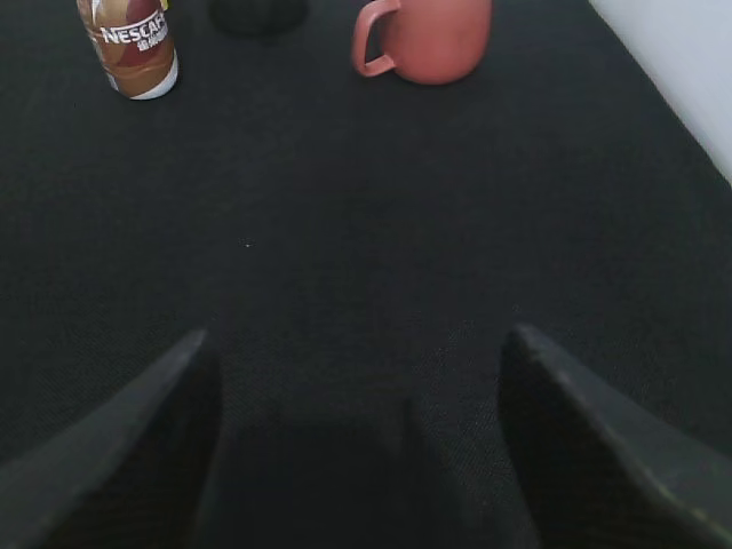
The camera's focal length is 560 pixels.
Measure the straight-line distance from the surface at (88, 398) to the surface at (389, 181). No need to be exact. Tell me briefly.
The straight-line distance between the surface at (88, 398) and the surface at (389, 181) is 20 centimetres.

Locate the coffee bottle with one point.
(128, 45)

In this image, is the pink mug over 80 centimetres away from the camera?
No

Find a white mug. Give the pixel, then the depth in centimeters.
I don't see any white mug in this image.

